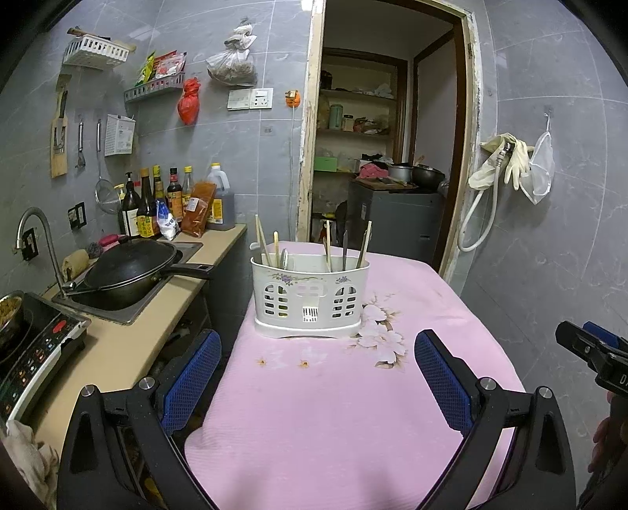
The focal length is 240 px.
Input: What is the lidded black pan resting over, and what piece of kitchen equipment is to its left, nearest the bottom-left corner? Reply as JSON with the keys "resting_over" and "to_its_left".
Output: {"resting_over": "sink", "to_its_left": "cooker with a black top"}
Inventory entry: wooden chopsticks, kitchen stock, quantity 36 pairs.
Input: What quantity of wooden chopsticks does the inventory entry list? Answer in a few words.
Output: 36 pairs
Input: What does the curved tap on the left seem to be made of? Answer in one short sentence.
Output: The tap seems to be made of metal.
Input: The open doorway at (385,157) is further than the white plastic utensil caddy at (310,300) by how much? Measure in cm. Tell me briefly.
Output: About 162.0 centimeters.
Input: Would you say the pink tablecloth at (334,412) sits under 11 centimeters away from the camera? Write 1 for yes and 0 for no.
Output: 0
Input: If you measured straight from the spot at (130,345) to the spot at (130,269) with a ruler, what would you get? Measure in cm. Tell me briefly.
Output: Estimated: 25.1 centimeters.
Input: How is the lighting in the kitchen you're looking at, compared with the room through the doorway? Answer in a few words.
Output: Bright here, dimmer through the doorway.
